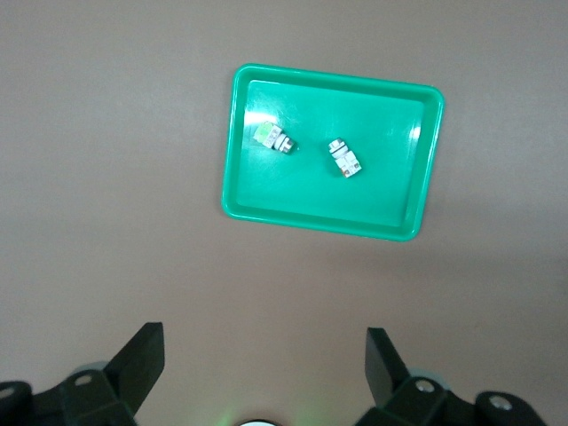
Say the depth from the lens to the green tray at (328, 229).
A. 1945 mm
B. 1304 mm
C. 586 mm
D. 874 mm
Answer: C.
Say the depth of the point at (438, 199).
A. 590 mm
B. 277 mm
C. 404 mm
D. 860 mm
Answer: A.
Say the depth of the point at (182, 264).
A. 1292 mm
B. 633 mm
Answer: B.
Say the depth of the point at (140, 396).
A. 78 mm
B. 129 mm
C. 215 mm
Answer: B.
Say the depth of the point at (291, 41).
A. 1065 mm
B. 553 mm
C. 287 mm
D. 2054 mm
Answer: B.
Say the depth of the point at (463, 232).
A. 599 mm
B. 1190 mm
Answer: A.
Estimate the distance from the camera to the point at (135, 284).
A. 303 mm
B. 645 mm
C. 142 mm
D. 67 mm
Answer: B.
